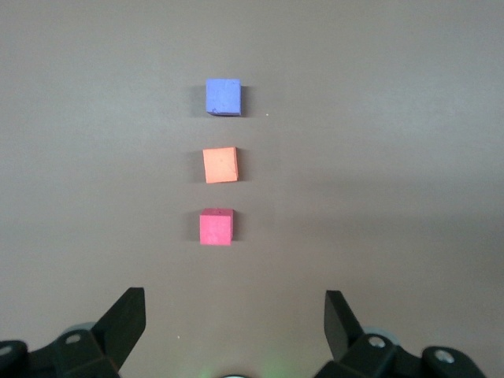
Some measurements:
To be level with the small matte orange foam cube located at <221, 164>, the gripper must still advance 41.3 cm.
To be level with the small matte pinkish-red cube located at <216, 220>, the gripper must still advance 42.5 cm.
Lining up the fingers on the small matte orange foam cube located at <221, 164> means moving them 5.1 cm left and 7.7 cm up.
